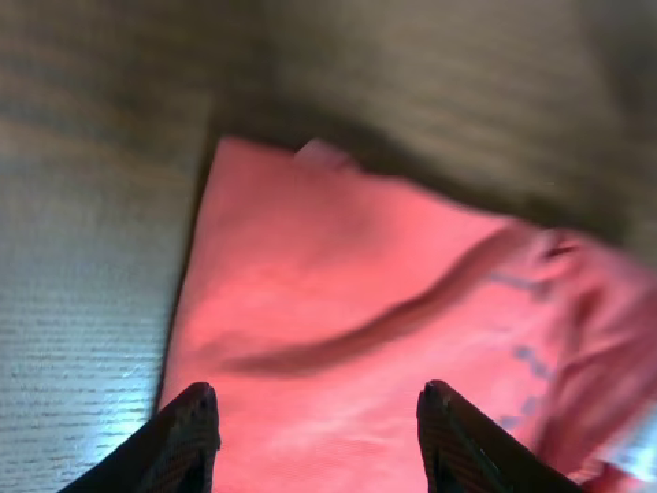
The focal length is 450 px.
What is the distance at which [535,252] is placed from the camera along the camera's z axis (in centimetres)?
21.5

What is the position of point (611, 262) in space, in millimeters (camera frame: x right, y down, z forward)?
(140, 8, 222)

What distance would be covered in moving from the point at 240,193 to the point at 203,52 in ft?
0.177

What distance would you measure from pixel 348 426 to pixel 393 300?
5.9 centimetres

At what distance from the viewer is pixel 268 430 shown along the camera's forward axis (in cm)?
18.2

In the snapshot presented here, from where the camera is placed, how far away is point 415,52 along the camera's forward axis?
0.643 feet

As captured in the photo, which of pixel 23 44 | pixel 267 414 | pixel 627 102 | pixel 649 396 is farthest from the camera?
pixel 627 102

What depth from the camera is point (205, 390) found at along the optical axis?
0.287 feet

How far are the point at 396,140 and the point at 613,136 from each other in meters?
0.138

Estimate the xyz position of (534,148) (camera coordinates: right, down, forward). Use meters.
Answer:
(0.105, -0.050, 0.227)

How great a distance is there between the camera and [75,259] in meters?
0.157

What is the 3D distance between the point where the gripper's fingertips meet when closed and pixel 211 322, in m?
0.086

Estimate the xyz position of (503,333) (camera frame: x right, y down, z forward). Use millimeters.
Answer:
(84, 42, 216)

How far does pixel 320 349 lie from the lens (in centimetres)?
18.6

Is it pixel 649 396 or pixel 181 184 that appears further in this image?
pixel 649 396

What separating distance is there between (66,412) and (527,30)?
262 millimetres

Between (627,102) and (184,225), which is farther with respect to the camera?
(627,102)

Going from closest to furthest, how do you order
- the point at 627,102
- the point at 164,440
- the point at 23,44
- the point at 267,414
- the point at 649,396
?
the point at 164,440 → the point at 23,44 → the point at 267,414 → the point at 649,396 → the point at 627,102

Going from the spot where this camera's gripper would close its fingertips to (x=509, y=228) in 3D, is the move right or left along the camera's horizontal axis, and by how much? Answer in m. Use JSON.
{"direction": "right", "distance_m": 0.090}

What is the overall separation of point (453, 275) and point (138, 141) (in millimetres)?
144

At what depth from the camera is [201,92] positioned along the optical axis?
0.166 metres

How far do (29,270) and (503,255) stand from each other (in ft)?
0.641

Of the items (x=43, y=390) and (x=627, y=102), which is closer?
(x=43, y=390)

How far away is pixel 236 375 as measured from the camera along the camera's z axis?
0.175m

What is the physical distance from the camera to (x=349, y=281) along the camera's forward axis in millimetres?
187

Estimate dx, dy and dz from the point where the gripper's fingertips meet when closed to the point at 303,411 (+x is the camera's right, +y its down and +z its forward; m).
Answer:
(-0.008, 0.036, 0.091)

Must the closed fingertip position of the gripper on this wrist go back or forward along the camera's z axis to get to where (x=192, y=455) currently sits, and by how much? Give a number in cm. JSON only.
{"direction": "back", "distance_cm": 1.7}
